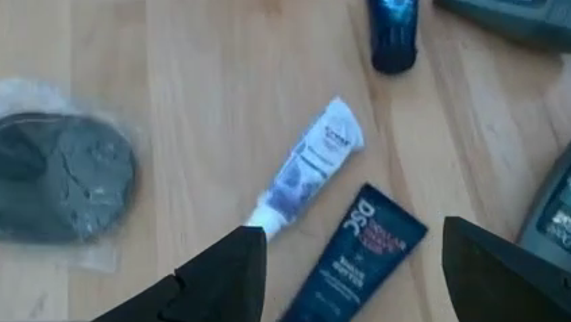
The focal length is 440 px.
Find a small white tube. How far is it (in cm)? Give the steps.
Location: (332, 138)
Opposite edges: (288, 158), (321, 186)
Apparent size = sqrt((321 - 288)^2 + (186 - 158)^2) = 43 px
Actual size ≈ 2.4 cm
Distance = focal length * actual size / apparent size = 440 * 2.4 / 43 = 24.6 cm
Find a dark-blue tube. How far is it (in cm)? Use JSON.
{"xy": [378, 234], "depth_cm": 24.6}
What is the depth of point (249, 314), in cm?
8.6
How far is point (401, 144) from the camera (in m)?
0.278
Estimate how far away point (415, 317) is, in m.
0.242
